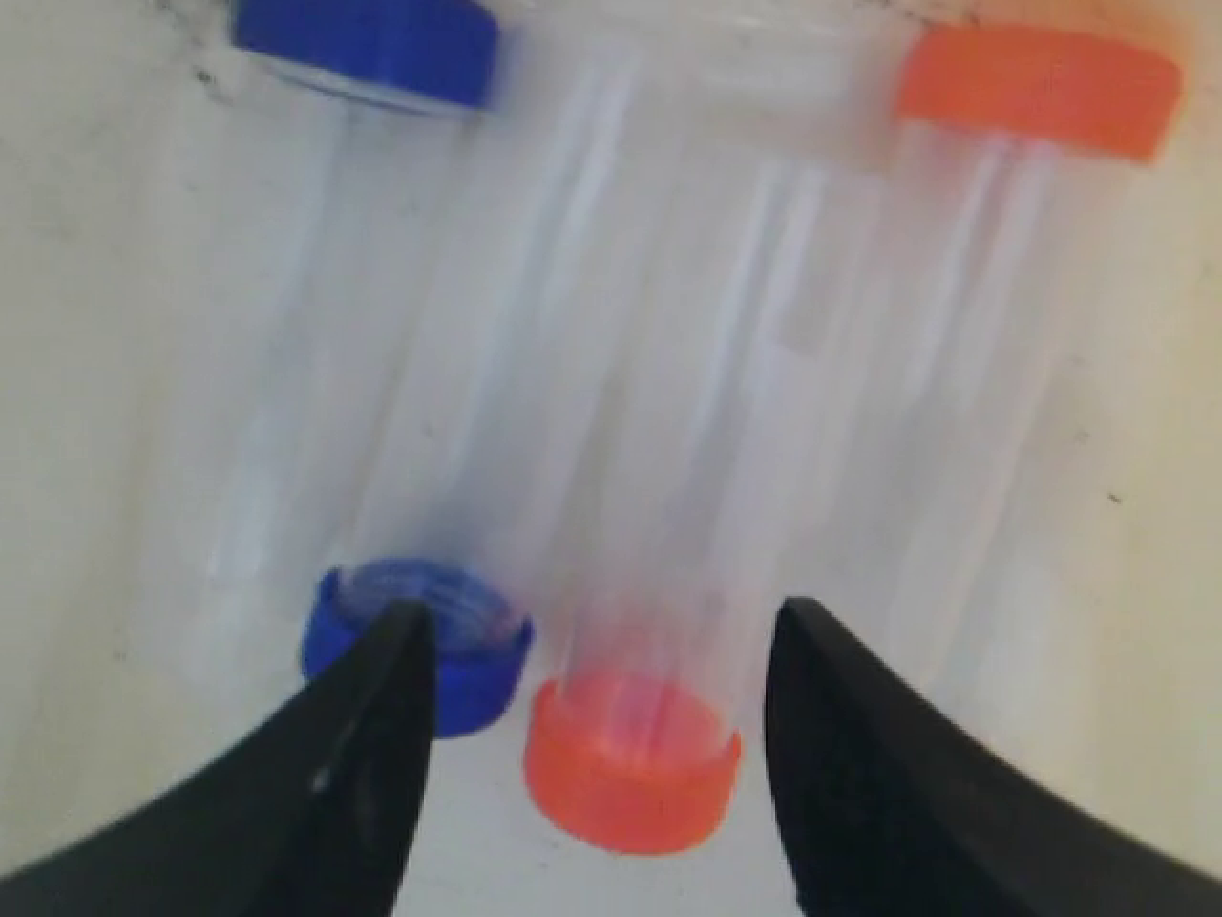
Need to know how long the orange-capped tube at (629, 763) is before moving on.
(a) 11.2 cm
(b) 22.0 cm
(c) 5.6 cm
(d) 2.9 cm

a

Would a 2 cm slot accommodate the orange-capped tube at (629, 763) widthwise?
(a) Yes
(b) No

b

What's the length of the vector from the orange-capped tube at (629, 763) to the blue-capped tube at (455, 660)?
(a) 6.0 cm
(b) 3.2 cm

b

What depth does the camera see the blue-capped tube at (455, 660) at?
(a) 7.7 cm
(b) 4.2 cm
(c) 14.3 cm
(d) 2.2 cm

c

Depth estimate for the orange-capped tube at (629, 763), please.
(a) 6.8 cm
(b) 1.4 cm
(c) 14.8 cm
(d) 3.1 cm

c

